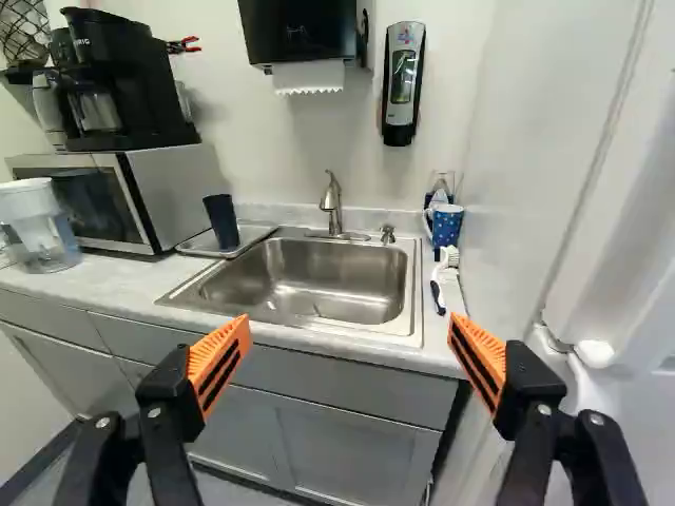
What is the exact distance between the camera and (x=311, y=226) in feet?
3.348

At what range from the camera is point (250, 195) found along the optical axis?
1.059m

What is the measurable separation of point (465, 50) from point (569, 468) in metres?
0.923

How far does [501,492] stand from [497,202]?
43.8 cm

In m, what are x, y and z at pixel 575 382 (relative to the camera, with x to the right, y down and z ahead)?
(0.197, 0.102, 0.211)

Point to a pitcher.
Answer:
[39,230]

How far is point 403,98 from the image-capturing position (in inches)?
27.06

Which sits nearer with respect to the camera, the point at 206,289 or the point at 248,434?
the point at 206,289

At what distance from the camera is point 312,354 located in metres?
0.499

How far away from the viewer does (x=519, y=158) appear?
13.74 inches

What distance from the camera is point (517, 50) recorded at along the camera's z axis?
393 millimetres

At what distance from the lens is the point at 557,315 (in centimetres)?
22.5

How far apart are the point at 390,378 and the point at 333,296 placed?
0.485 m

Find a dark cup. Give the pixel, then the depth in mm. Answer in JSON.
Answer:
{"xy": [222, 224], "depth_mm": 804}

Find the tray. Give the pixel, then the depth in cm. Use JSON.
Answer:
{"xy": [254, 232], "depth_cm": 97.1}

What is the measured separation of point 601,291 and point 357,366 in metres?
0.387

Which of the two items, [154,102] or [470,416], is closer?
[470,416]

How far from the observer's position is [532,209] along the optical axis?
11.58 inches

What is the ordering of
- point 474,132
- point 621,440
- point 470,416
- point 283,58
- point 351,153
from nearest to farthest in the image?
point 621,440 → point 470,416 → point 283,58 → point 474,132 → point 351,153

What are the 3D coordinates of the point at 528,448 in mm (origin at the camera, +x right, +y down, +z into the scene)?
(66, 67, 89)
